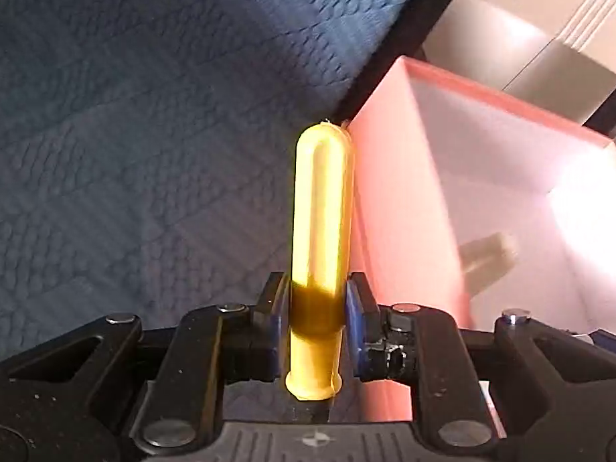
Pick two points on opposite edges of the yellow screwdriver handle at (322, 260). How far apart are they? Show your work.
Real size ≈ 1.5 cm
Edges: (292, 259), (349, 262)
Apparent size = √((349 - 292)² + (262 - 259)²) = 57 px
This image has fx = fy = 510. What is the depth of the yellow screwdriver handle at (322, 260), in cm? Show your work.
Depth = focal length · real size / apparent size = 510 · 1.5 / 57 = 13.4 cm
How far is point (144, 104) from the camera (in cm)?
38.2
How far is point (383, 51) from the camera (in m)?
0.400
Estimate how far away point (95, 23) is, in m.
0.365
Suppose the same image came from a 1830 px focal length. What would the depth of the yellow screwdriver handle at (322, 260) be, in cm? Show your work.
Depth = focal length · real size / apparent size = 1830 · 1.5 / 57 = 48.2 cm
